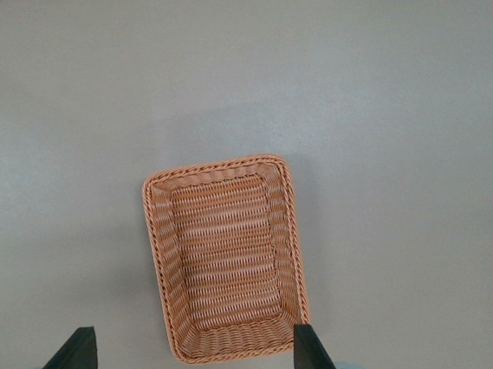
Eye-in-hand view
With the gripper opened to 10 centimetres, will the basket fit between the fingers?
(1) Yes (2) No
(2) No
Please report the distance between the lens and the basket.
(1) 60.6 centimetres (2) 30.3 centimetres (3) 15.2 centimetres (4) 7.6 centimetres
(1) 60.6 centimetres
